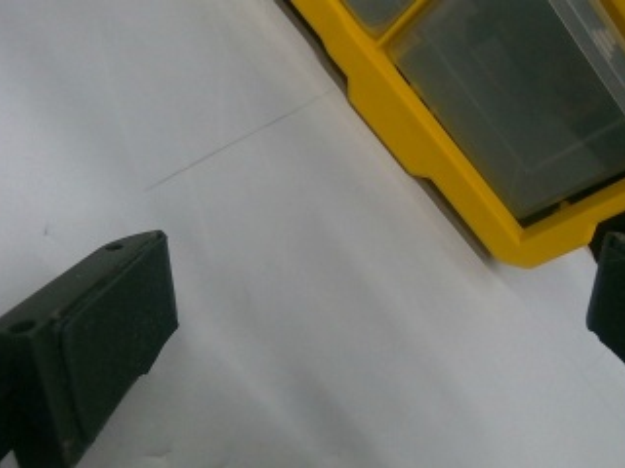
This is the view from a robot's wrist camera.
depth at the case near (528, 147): 19 cm
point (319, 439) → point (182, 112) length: 11 cm
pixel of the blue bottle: Blue bottle not visible
